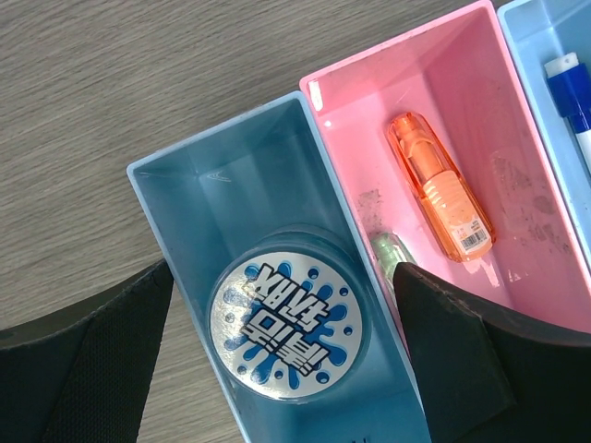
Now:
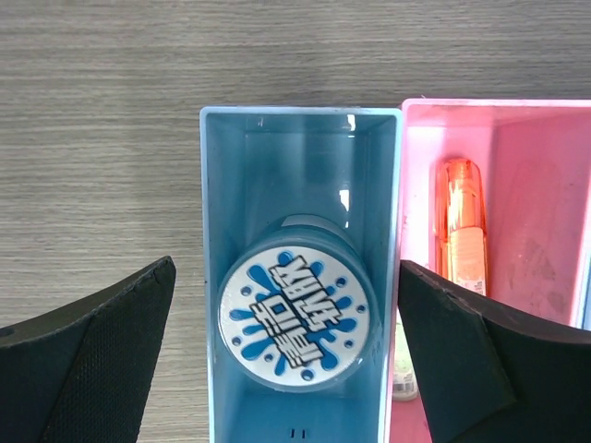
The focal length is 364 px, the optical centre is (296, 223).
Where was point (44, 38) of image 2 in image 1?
hidden
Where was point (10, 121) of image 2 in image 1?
hidden
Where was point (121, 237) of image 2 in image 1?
out of view
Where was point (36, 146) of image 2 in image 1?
hidden
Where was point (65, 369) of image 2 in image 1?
on the gripper
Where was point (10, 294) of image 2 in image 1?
out of view
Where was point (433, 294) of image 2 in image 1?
on the gripper
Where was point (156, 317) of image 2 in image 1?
on the gripper
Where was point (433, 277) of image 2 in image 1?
on the gripper
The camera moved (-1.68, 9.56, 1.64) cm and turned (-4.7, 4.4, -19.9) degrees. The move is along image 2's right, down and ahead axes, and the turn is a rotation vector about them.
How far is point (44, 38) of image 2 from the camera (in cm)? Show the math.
Match in image 1: hidden, so can't triangulate
Depth ≈ 19.6 cm
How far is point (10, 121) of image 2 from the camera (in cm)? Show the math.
Match in image 1: hidden, so can't triangulate
Depth ≈ 20.2 cm
